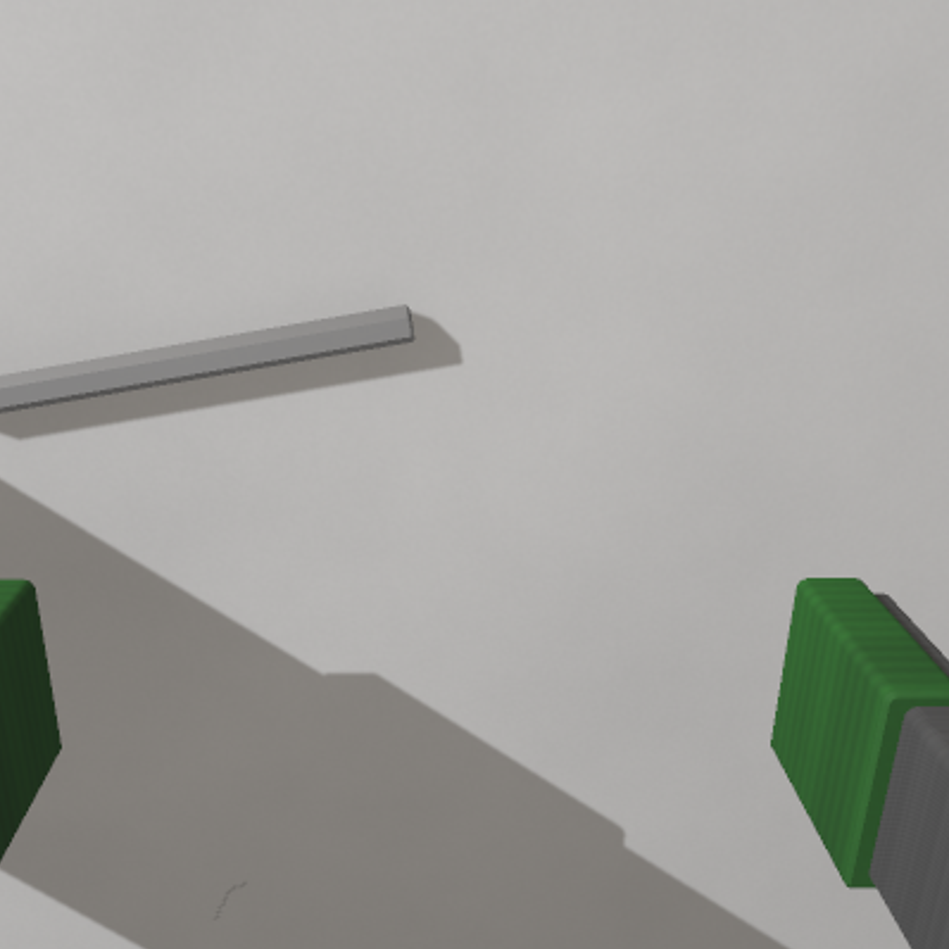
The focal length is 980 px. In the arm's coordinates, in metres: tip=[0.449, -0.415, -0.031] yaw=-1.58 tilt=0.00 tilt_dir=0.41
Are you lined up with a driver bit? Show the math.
Driver bit: pixel (181, 362)
Spot straight below the gripper: (418, 575)
Error right in the image ≈ -0.031 m
Error up in the image ≈ 0.034 m
Image right, in the arm's axes = (cos(yaw), sin(yaw)) = (cos(-1.58), sin(-1.58)) = (-0.009, -1.000)
Image up, in the arm's axes = (-sin(yaw), cos(yaw)) = (1.000, -0.009)
Move = error right * image right + error up * image up = -0.031 * (-0.009, -1.000) + 0.034 * (1.000, -0.009) = (0.034, 0.031) m
Goal = tip + move = (0.449, -0.415) + (0.034, 0.031) = (0.483, -0.384) m
Distance to move = sqrt(0.034^2 + 0.031^2) = 0.046 m
Lined up (within 0.02 m)? 0.046 >= 0.02, so no
